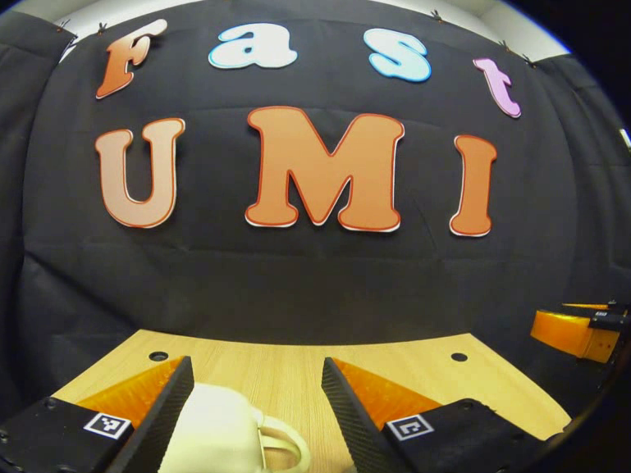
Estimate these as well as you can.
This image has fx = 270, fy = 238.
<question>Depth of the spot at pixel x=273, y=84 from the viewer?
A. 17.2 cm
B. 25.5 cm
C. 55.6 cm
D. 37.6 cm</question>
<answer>C. 55.6 cm</answer>
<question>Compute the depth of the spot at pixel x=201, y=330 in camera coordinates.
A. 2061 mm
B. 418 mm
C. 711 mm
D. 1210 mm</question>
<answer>C. 711 mm</answer>
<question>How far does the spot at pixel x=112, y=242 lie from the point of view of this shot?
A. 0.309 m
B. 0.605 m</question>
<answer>B. 0.605 m</answer>
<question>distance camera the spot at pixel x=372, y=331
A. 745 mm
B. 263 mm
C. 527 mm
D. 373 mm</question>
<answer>A. 745 mm</answer>
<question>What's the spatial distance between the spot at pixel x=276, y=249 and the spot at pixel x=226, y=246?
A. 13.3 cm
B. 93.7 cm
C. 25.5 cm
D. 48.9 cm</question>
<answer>A. 13.3 cm</answer>
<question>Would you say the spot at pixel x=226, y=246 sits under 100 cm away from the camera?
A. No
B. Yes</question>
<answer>B. Yes</answer>
